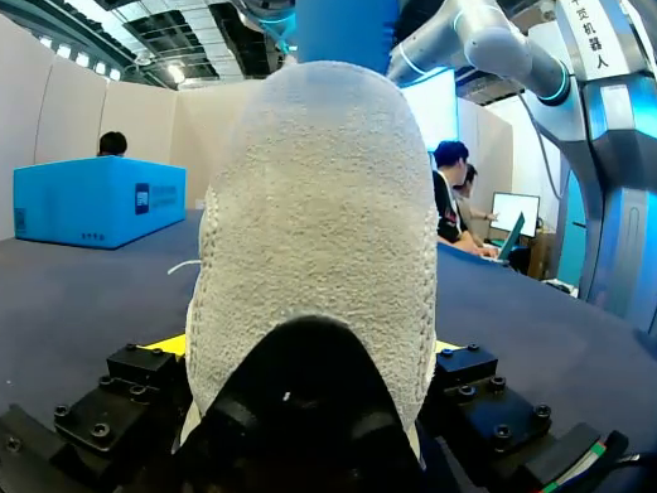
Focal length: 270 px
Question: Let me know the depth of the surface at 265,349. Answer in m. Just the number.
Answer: 0.05

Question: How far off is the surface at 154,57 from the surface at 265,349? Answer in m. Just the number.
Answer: 6.20

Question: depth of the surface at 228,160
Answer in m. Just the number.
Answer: 0.06

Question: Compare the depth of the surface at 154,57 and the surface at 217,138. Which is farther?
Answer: surface at 154,57

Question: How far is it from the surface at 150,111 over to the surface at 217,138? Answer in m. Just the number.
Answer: 0.79

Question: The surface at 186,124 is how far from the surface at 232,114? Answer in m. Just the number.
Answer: 0.54

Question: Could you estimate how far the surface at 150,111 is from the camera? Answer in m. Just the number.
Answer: 1.93

